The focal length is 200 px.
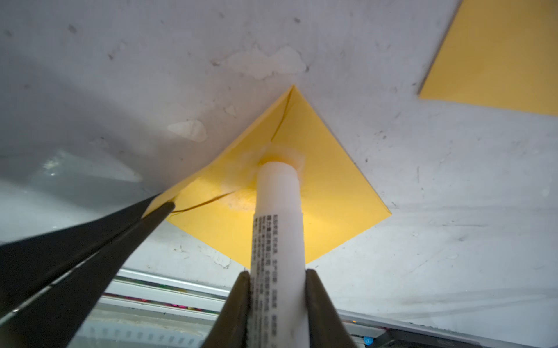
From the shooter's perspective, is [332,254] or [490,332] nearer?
[332,254]

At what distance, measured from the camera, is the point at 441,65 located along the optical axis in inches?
3.39

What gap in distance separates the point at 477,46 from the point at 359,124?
0.05 meters

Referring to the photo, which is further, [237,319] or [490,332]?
[490,332]

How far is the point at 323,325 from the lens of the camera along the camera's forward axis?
0.06m

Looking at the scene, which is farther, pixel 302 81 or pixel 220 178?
pixel 220 178

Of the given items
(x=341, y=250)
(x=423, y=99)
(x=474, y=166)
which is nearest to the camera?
(x=423, y=99)

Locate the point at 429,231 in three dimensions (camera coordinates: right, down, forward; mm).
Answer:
(116, 44, 147)

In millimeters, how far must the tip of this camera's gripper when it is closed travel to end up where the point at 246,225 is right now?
45

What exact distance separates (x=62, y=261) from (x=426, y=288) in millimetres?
269

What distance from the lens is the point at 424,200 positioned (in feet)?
0.43

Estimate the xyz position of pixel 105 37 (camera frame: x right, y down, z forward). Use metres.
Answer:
(-0.065, -0.047, 0.075)

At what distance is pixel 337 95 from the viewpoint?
91 mm

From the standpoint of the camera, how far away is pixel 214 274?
0.16 metres

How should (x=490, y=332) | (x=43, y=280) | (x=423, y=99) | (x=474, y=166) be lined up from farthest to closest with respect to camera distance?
1. (x=490, y=332)
2. (x=474, y=166)
3. (x=423, y=99)
4. (x=43, y=280)

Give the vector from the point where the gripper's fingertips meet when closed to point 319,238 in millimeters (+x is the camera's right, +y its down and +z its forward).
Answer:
(31, -5, 46)

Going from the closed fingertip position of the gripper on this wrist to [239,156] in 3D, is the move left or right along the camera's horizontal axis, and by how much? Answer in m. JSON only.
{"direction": "left", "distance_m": 0.020}

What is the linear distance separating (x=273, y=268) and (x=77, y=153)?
4.39 inches

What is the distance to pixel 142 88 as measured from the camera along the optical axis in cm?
8.5

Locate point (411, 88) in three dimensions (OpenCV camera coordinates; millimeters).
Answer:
(63, -35, 91)

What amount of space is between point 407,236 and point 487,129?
0.268 ft

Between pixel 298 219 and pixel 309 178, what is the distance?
1.09 inches

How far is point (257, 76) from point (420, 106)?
0.264ft

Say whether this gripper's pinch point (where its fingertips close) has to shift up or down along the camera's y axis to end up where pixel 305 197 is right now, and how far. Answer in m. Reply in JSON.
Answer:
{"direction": "up", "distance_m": 0.035}

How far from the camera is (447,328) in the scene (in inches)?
9.94

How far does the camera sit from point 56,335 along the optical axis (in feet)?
0.20

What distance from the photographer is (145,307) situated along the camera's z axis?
187 mm
